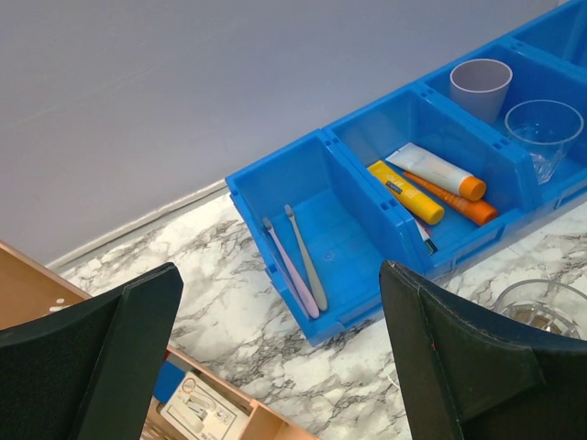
Query: I need to line up with the beige toothbrush. How far sideways? Roughly is fine. Spell it out.
Result: Right thirty-five millimetres
Query: How far must I push the gripper forward so the fingertips line up with the beige toothbrush? Roughly is fine. Spell it out.
Result: One hundred fifty-eight millimetres
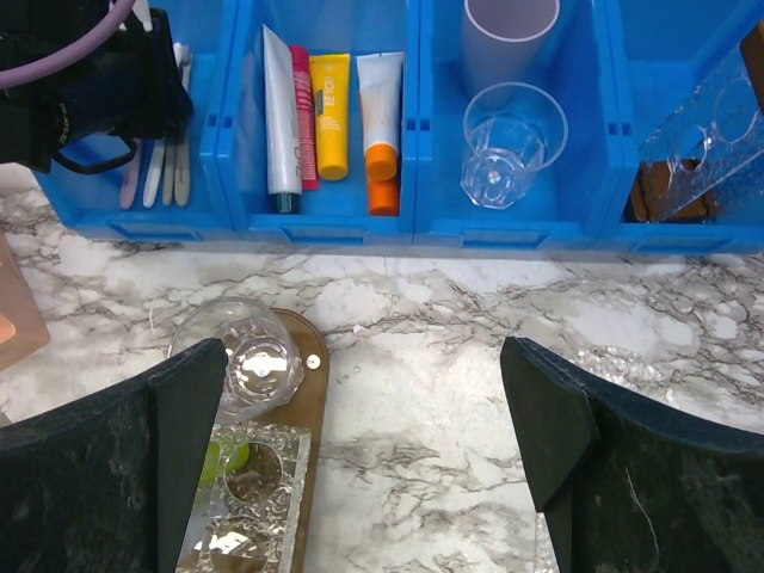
Query: I need to line up with the blue bin located at x=330, y=26. How far sideways? Roughly is fine. Spell it out.
Result: Left forty millimetres
Query: How far must I push the gripper forward so the fingertips line up with the blue bin located at x=330, y=26? Roughly is fine. Spell it out.
Result: Four hundred fourteen millimetres
